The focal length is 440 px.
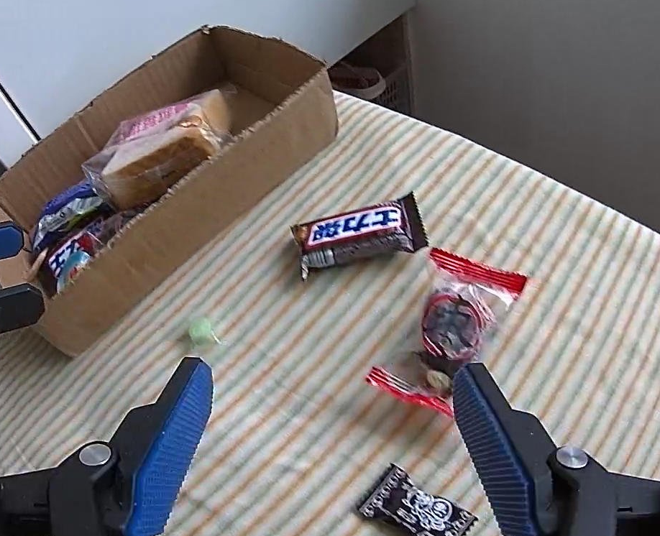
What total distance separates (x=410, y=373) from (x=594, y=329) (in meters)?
0.107

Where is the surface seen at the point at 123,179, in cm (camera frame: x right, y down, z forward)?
(-12.9, -5.4, 25.1)

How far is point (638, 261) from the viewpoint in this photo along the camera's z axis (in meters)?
0.221

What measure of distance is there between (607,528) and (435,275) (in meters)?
0.198

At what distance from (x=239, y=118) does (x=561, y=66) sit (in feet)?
1.709

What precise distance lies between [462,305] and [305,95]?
159mm

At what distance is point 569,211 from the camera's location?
24.9 cm

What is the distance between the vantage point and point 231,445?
21.3 centimetres

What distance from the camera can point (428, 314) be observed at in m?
0.206

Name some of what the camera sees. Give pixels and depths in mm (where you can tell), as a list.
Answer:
- striped tabletop (649, 302): 208 mm
- black sachet (415, 514): 176 mm
- red-ended clear packet (448, 327)
- cardboard box (211, 224): 278 mm
- chocolate bar (359, 234): 247 mm

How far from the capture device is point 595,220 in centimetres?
24.1

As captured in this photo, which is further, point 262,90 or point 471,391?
point 262,90

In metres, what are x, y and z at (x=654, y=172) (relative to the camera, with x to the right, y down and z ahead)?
(0.532, -0.151, 0.571)

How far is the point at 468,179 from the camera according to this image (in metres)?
0.276

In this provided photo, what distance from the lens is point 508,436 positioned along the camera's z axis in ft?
0.266

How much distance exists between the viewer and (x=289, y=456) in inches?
8.15

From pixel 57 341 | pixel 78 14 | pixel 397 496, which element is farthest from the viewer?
pixel 78 14

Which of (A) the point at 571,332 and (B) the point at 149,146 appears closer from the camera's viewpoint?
(A) the point at 571,332
